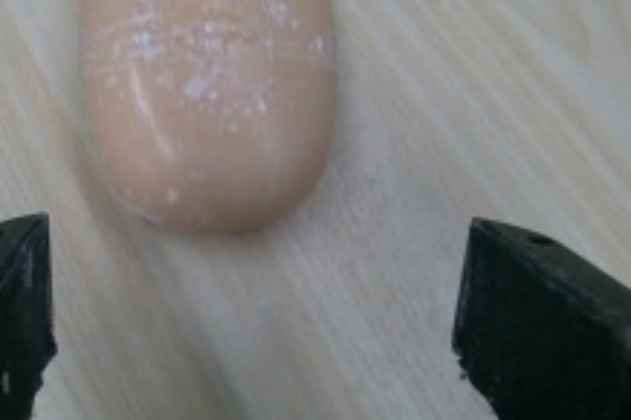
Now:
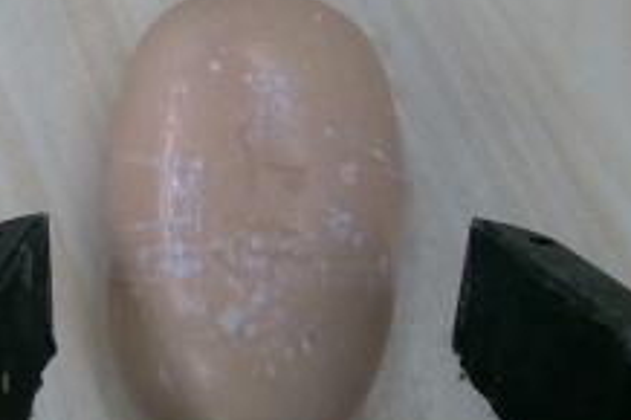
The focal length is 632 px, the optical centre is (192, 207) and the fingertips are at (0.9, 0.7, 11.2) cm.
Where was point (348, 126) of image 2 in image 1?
out of view
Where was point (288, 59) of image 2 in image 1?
out of view
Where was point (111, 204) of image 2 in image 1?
[86, 19]
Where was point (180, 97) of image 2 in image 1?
out of view
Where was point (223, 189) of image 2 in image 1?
out of view
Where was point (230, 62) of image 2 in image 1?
out of view
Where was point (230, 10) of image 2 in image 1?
out of view
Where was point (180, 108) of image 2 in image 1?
out of view
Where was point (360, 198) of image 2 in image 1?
out of view
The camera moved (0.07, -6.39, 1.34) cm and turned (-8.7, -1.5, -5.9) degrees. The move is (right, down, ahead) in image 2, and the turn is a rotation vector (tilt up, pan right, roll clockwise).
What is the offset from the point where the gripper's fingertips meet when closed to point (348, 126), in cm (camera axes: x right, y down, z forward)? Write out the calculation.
In image 1: out of view, so can't triangulate
Depth by eye ~ 12.0 cm
Right of the camera = (x - centre x) * depth / focal length = (348 - 192) * 12.0 / 632 = 3.0 cm
Down from the camera = (y - centre y) * depth / focal length = (126 - 207) * 12.0 / 632 = -1.5 cm
Offset = (right, down, depth) - fingertips = (3.0, -1.5, 12.0) - (0.9, 0.7, 11.2) = (2.1, -2.2, 0.8) cm
If I closed now, would that point be between the fingertips? no
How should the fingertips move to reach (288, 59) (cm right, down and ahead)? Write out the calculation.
In image 1: out of view, so can't triangulate
Depth by eye ~ 12.1 cm
Right of the camera = (x - centre x) * depth / focal length = (288 - 192) * 12.1 / 632 = 1.8 cm
Down from the camera = (y - centre y) * depth / focal length = (59 - 207) * 12.1 / 632 = -2.8 cm
Offset = (right, down, depth) - fingertips = (1.8, -2.8, 12.1) - (0.9, 0.7, 11.2) = (0.9, -3.5, 0.9) cm
If I closed now, would that point be between the fingertips? no
